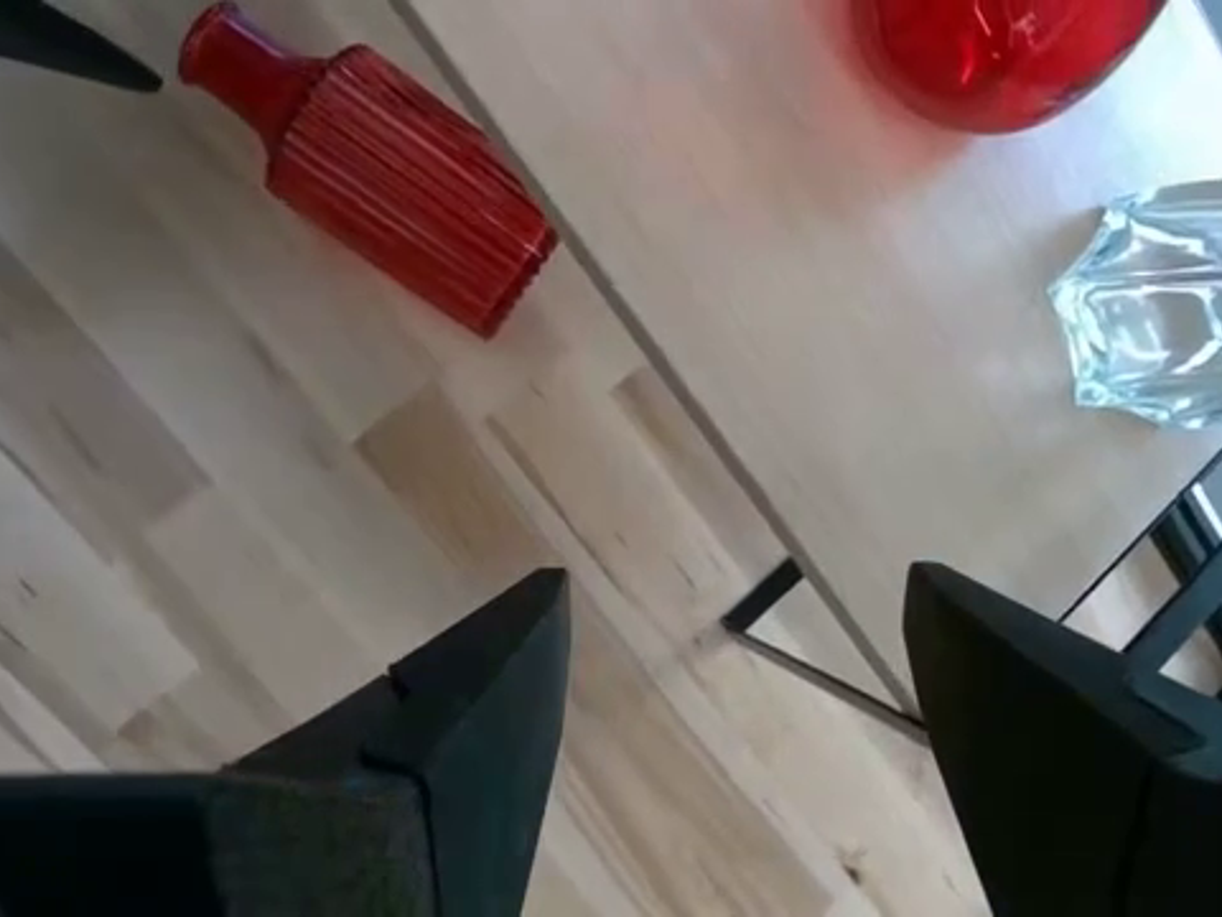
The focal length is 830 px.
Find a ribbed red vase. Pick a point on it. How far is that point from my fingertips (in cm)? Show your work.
Where the fingertips would meet: pixel (743, 599), depth: about 10.9 cm
Ribbed red vase: pixel (388, 174), depth: about 26.0 cm
Forward = object depth - fingertip depth = 26.0 - 10.9 = 15.1 cm
Right of the fingertips: about -9.8 cm
Down from the fingertips: about -10.8 cm
Distance = sqrt(forward^2 + right^2 + down^2) = sqrt(15.1^2 + (-9.8)^2 + (-10.8)^2) = 21.0 cm
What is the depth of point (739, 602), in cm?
35.6
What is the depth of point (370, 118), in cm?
25.7
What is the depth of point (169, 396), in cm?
28.8
